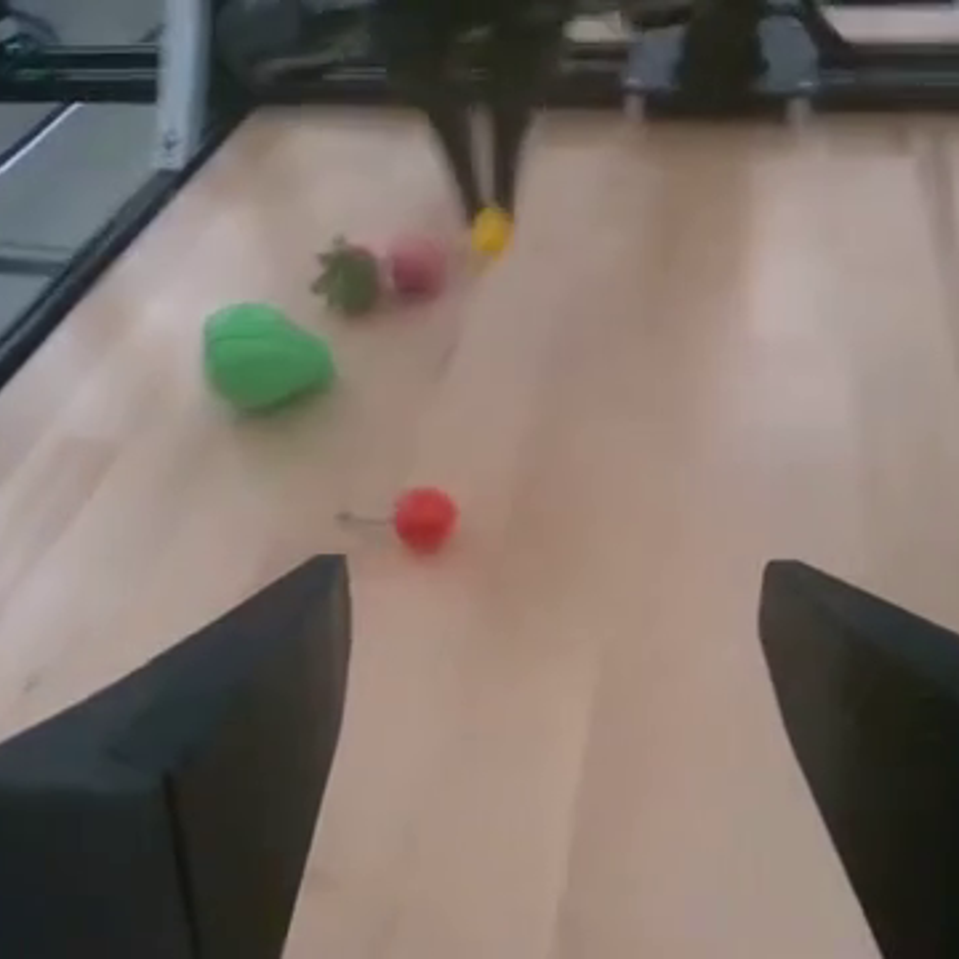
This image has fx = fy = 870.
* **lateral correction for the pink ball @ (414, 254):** Left
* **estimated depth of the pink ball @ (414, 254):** 0.468 m
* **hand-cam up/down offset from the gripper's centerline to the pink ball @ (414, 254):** Up by 0.002 m
